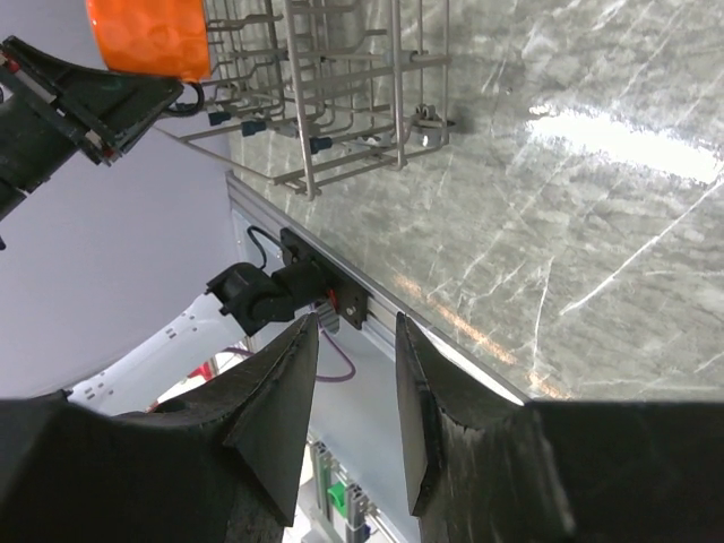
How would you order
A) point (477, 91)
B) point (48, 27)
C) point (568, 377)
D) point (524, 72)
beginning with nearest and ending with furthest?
point (524, 72) < point (477, 91) < point (568, 377) < point (48, 27)

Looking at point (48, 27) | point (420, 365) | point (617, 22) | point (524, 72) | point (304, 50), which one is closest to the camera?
point (420, 365)

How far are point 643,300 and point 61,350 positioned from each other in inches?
33.16

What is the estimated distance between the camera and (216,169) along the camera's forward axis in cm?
77.0

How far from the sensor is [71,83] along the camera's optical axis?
35.1 centimetres

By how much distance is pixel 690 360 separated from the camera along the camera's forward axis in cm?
28.4

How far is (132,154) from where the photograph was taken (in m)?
0.668

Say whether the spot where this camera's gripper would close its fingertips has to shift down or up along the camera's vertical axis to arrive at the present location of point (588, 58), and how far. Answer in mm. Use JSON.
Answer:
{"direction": "up", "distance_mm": 145}

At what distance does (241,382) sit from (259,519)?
0.082 ft

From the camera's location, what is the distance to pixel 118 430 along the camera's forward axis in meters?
0.041

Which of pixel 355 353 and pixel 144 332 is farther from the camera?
pixel 144 332

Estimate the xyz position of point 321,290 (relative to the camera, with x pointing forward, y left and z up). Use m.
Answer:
(0.614, 0.067, -0.029)

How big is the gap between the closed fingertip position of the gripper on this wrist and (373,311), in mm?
425

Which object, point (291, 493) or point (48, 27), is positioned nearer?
point (291, 493)

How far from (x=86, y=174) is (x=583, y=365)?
0.682m

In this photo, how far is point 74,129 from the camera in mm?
347

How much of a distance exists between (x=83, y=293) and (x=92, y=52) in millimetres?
371

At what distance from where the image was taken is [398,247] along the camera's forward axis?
0.481 meters

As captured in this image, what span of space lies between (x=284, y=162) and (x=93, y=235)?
0.335 metres

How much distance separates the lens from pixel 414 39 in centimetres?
36.1

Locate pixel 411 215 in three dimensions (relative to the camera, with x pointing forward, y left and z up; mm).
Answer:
(446, -41, 54)

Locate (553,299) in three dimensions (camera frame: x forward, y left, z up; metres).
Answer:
(0.349, -0.145, -0.024)

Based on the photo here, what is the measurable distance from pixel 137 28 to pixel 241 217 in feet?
1.541

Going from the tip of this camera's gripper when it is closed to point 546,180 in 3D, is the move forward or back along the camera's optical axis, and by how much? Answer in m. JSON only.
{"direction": "forward", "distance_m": 0.167}

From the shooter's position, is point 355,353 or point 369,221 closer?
point 369,221

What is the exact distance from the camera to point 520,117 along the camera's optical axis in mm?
313

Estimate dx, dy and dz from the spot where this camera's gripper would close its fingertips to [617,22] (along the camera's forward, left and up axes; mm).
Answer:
(97, -144, 157)
